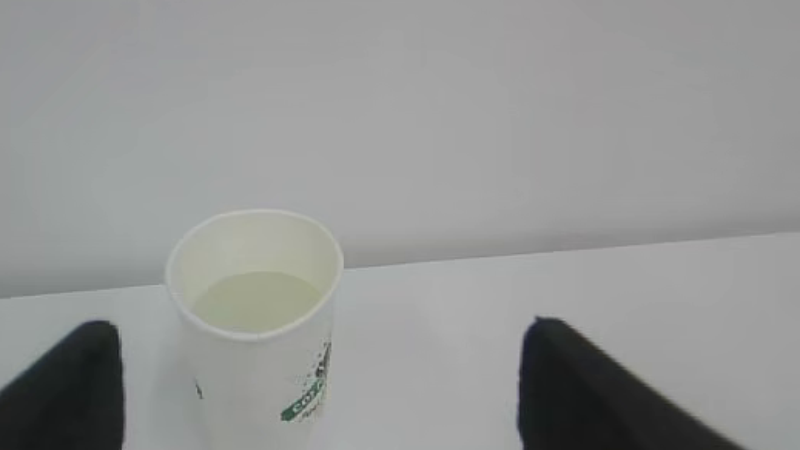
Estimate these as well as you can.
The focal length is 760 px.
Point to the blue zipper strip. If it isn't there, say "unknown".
unknown

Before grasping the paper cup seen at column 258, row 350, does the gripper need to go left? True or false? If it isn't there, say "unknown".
true

